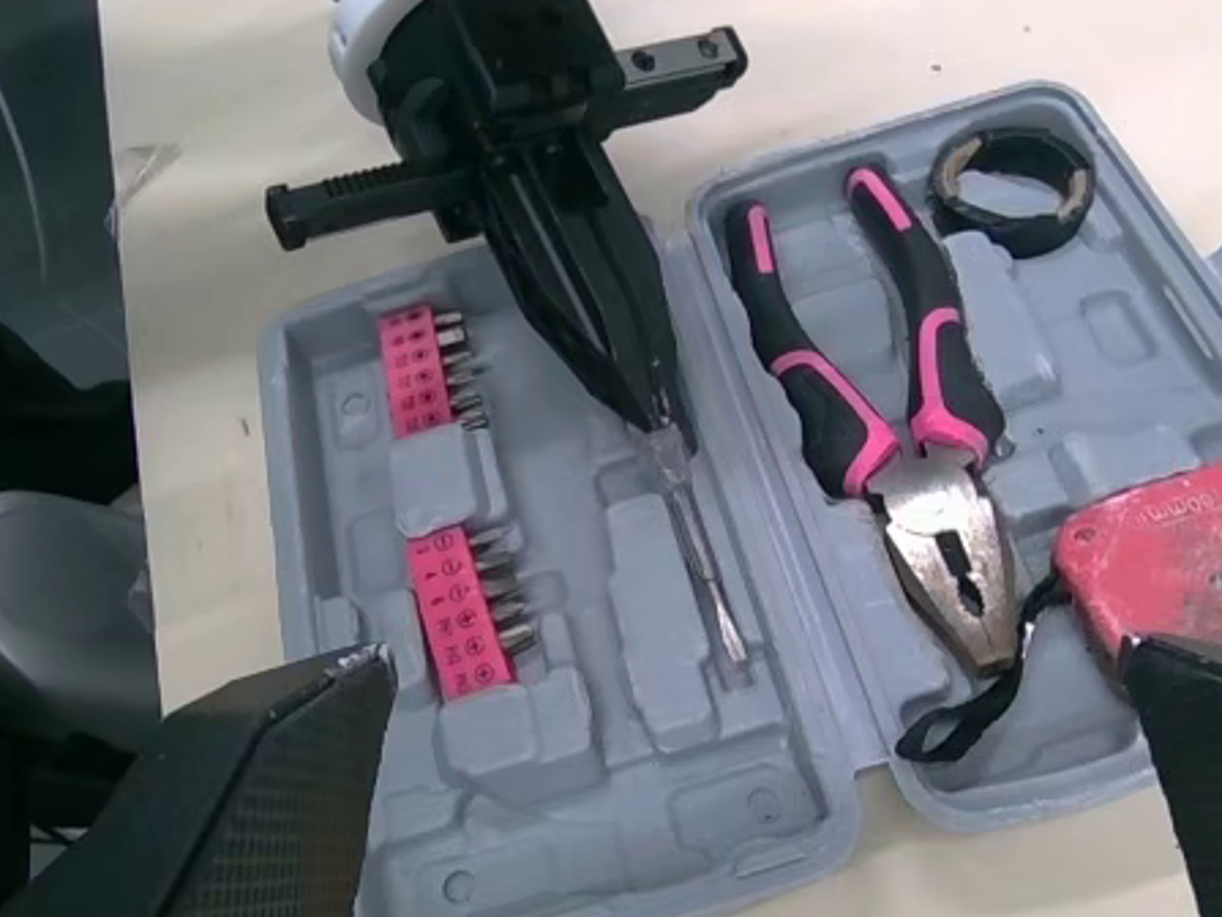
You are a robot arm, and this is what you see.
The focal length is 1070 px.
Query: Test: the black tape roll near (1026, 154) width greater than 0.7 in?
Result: Yes
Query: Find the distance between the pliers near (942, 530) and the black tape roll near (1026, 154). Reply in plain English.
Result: About 5.3 in.
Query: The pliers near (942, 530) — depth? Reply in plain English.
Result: 9.9 in from the camera.
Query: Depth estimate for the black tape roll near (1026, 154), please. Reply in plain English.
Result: It's roughly 12.3 in from the lens.
